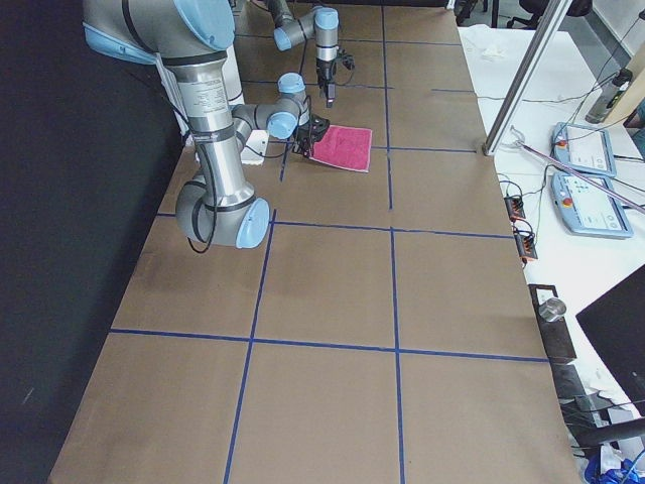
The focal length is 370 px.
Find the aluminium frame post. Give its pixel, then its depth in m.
(521, 87), 1.191 m
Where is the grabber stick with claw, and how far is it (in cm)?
(522, 144), 162.2 cm
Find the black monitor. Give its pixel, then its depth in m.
(616, 320), 0.878 m
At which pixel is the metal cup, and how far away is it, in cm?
(551, 310), 108.0 cm
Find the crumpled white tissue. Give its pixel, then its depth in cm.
(495, 53), 203.1 cm
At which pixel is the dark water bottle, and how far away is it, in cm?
(622, 79), 156.2 cm
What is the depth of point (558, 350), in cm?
104.2
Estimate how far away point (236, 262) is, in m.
1.16
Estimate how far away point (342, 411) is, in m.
0.92
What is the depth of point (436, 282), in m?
1.13
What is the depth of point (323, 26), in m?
1.25
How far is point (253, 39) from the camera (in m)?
1.94
